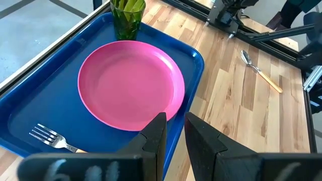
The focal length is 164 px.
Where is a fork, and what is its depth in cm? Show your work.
Pixel: (48, 137)
Edge pixels: (33, 128), (75, 151)
Size in pixels = √((75 - 33)² + (151 - 128)²) = 48 px
Real size ≈ 9.8 cm
Distance = focal length · real size / size in pixels = 164 · 9.8 / 48 = 33.5 cm
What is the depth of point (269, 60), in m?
0.63
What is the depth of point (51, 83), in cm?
37.5
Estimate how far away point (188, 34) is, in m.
0.59
